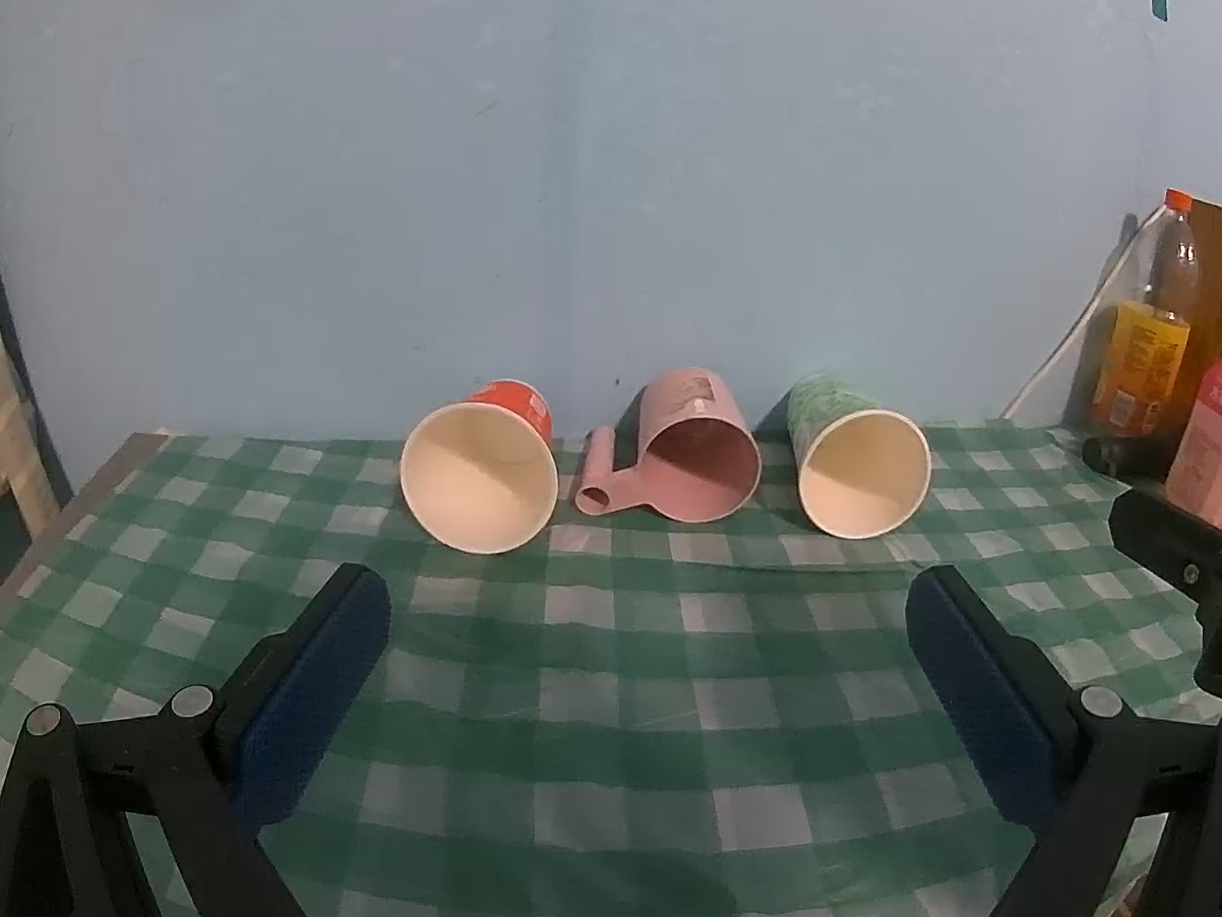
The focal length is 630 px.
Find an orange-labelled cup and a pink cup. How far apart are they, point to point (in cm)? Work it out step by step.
Orange-labelled cup: at (476, 464), depth ~ 36.9 cm
Pink cup: at (696, 469), depth ~ 41.6 cm
Difference across the image ~ 13.8 cm
Depth difference = 41.6 - 36.9 = 4.7 cm
Distance = sqrt(difference across the image**2 + depth difference**2) = sqrt(13.8**2 + 4.7**2) = 14.6 cm
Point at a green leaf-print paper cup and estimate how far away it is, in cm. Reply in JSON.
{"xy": [860, 454], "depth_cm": 39.7}
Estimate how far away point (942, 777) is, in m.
0.211
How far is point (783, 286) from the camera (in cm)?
45.4
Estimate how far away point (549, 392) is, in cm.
45.6
